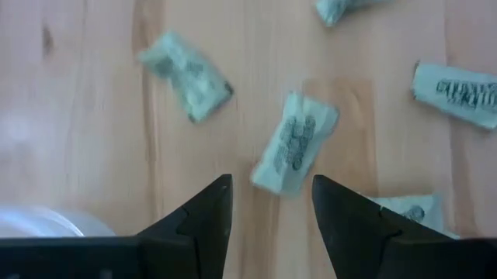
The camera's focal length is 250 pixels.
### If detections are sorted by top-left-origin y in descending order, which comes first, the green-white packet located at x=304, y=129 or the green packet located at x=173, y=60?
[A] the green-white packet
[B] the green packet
A

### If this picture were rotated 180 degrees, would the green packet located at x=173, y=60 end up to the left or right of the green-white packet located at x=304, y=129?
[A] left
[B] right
B

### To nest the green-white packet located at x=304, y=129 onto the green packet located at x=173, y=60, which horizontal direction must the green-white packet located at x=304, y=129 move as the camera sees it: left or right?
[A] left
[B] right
A

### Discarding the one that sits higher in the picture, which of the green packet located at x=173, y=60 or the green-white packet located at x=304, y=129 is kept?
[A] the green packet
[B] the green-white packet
B

